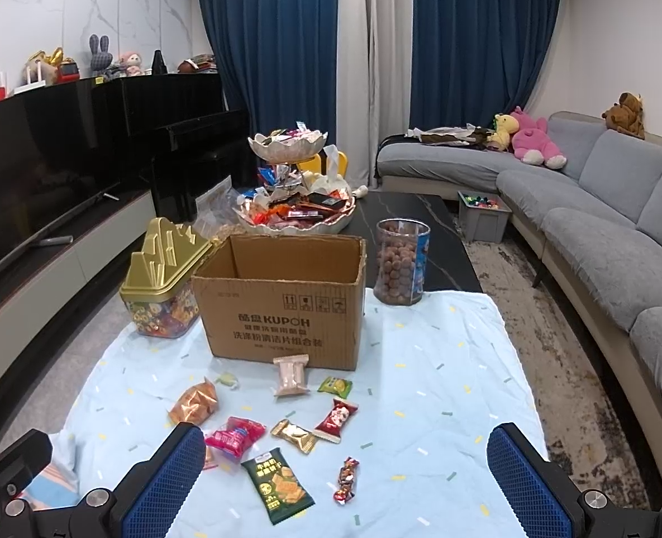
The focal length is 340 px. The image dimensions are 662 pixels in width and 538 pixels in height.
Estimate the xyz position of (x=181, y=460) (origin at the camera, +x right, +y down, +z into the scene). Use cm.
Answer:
(-4.6, 5.5, 8.4)

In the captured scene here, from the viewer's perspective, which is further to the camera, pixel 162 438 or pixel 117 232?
pixel 117 232

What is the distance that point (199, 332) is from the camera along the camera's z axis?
1.910 ft

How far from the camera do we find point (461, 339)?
1.764ft

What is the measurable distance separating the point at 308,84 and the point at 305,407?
2667 mm

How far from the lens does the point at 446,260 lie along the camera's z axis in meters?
0.795

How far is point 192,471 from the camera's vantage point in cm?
8.9

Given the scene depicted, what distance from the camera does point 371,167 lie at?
8.977ft

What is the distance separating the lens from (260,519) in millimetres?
291

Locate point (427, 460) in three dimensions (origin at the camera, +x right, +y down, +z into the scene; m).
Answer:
(0.114, 0.224, 0.350)

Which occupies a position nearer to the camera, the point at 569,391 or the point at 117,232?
the point at 569,391

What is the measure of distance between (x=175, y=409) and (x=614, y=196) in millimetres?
2080

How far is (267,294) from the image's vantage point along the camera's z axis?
1.446ft

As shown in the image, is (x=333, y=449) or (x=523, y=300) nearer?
(x=333, y=449)

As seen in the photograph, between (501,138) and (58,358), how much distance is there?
9.955ft

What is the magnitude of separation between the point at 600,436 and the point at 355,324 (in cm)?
89.8

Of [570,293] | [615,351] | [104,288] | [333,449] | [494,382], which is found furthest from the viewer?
[104,288]

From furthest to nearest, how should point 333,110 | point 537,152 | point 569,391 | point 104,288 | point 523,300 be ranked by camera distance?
point 333,110 > point 537,152 > point 104,288 > point 523,300 > point 569,391

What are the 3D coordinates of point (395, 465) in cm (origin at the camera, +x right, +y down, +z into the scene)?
(7.4, 22.6, 34.8)

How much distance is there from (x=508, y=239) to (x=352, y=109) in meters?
1.564

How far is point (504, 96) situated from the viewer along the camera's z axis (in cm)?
233.6

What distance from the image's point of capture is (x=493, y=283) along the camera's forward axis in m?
1.450

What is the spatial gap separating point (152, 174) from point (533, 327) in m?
2.069
